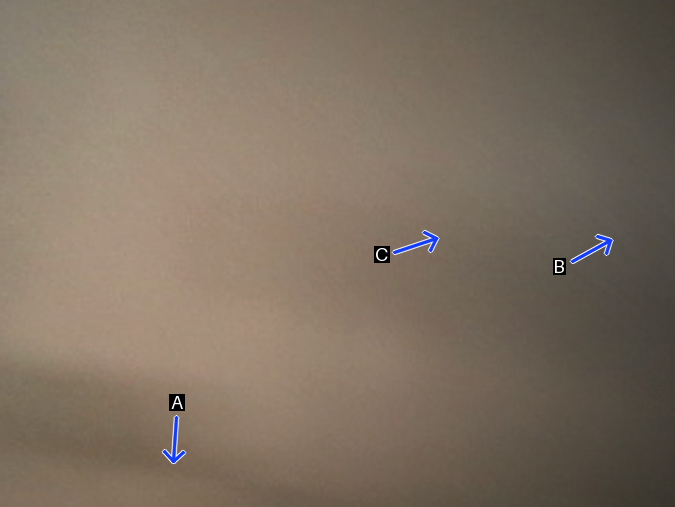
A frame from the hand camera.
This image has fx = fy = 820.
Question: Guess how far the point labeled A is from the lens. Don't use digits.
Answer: twenty-three centimetres

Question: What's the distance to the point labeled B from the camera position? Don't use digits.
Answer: twenty-four centimetres

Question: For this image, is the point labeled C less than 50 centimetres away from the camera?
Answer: yes

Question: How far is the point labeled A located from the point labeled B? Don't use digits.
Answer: fourteen centimetres

